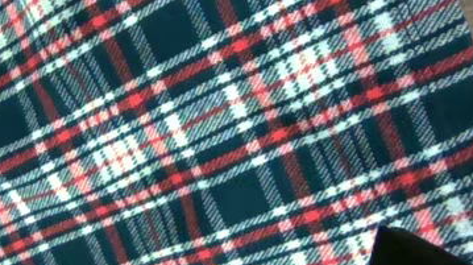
is the plaid cloth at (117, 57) left of the jaws
Reply YES or NO.
Answer: YES
How far is the plaid cloth displaced vertically from the end effector's aim, in the end effector frame?
Answer: 0.9 cm up
After a 4 cm push forward along its pointing axis, is the end effector still shy of the plaid cloth? Reply YES or NO.
Answer: YES
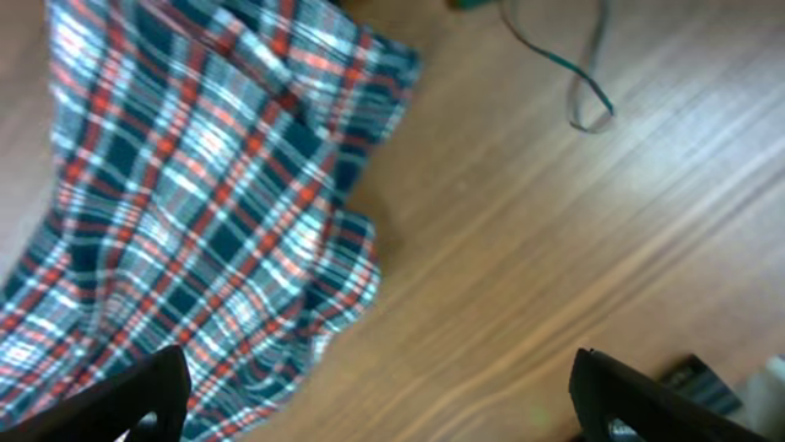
is the plaid cloth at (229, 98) left of the jaws
Reply YES or NO.
Answer: YES
How far is the plaid cloth displaced vertically from the end effector's aim, in the end effector frame?
Answer: 4.6 cm up
After a 5.1 cm push forward along its pointing axis, is the end effector still shy of the plaid cloth? Reply YES or NO.
Answer: YES
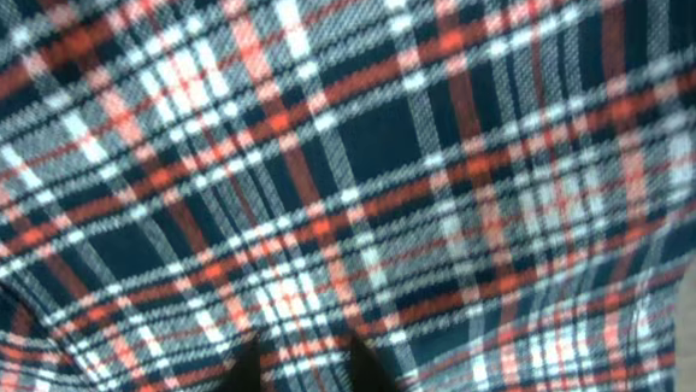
is the plaid cloth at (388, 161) left of the jaws
Reply YES or NO.
Answer: NO
How far is the plaid cloth displaced vertically from the end effector's aim, in the end effector frame?
Answer: 3.5 cm up
